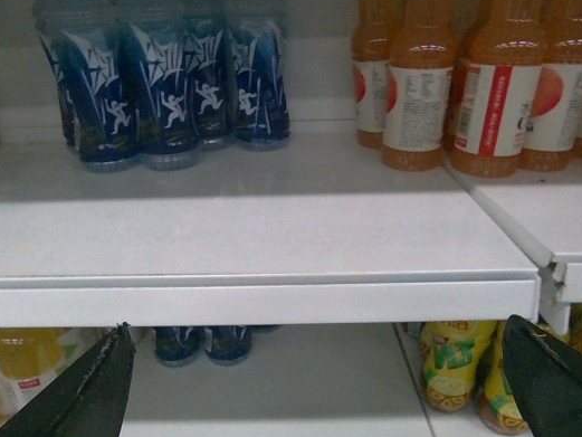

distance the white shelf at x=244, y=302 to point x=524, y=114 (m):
0.316
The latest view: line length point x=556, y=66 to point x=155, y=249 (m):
0.396
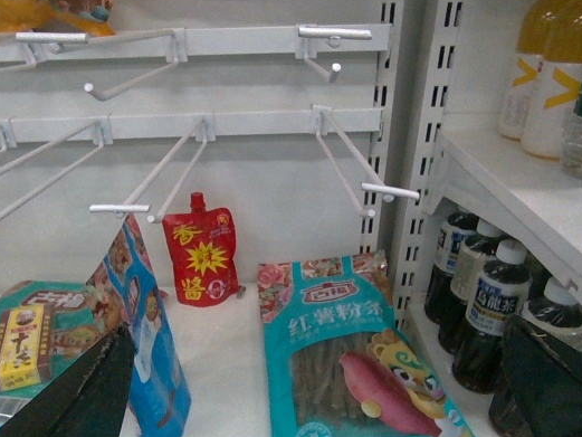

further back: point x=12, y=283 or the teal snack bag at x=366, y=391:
point x=12, y=283
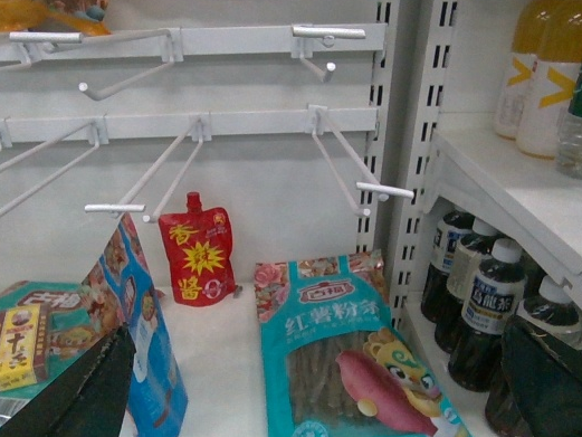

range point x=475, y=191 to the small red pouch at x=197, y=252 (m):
0.371
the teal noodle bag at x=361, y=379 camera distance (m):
0.473
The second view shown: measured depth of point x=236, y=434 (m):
0.461
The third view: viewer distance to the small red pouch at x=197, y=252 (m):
0.636
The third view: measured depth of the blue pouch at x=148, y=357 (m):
0.424
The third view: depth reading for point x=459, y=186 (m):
0.550
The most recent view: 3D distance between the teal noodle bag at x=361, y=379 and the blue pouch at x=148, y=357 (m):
0.223
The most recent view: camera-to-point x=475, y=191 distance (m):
0.504
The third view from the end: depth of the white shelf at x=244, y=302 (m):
0.312
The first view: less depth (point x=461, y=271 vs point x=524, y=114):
point x=461, y=271
